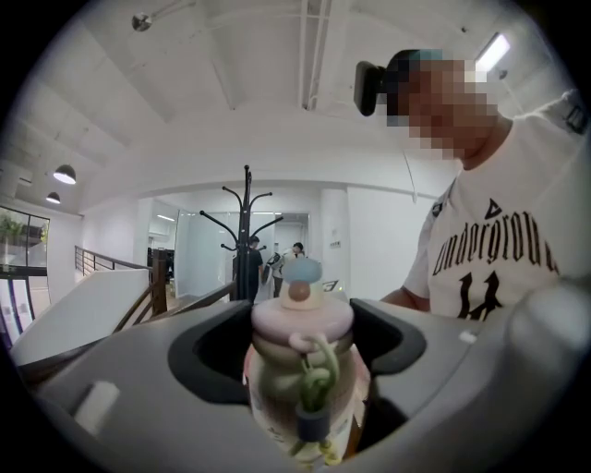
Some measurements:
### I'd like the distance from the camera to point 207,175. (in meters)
Approximately 1.550 m.

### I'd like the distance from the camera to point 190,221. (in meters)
Approximately 3.291 m.

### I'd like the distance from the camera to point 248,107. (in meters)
Approximately 1.697 m.

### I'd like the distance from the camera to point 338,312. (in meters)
Approximately 0.089 m.

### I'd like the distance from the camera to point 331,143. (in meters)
Approximately 1.634 m.

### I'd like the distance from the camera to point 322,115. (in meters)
Approximately 1.693 m.

